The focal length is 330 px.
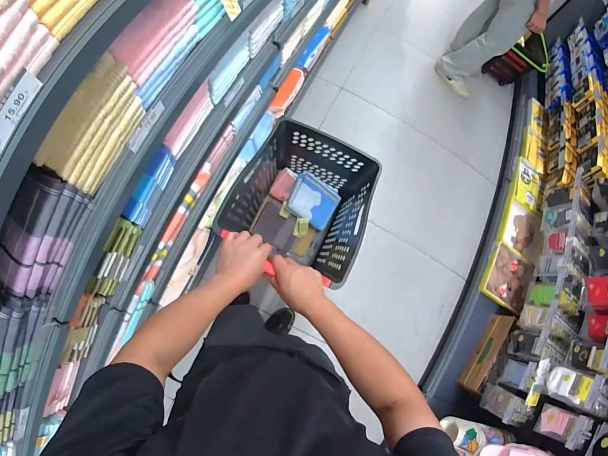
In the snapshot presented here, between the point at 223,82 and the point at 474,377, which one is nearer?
the point at 223,82

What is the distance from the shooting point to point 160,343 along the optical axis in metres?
0.368

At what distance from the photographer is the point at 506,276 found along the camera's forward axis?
1.590 meters

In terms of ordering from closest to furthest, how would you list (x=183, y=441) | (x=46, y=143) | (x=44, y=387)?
(x=183, y=441) < (x=46, y=143) < (x=44, y=387)

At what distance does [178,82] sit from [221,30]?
0.151 m

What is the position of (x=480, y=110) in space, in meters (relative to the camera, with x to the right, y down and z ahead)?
(1.336, -0.893, 2.077)

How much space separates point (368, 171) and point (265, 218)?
0.521 meters

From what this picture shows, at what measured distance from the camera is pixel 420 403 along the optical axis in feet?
1.280

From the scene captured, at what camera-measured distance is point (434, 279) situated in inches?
66.68

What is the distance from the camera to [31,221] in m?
0.350

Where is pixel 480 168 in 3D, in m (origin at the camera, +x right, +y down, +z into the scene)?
(1.229, -0.425, 1.994)

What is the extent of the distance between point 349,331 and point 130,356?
1.052ft

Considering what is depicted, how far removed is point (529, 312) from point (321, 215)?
3.695ft

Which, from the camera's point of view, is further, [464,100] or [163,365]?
[464,100]

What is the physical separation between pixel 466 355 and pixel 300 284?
55.63 inches

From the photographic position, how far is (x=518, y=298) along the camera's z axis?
1.586 m

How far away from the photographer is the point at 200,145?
82.0 centimetres

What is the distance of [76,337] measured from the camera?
0.610 meters

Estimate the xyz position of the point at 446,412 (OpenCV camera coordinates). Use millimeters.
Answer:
(760, 918, 1360)

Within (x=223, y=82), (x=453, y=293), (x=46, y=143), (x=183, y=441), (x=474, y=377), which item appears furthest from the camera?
(x=453, y=293)

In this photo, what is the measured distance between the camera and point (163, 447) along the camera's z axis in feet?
0.631

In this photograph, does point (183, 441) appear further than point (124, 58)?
No

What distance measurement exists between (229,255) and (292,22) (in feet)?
2.929
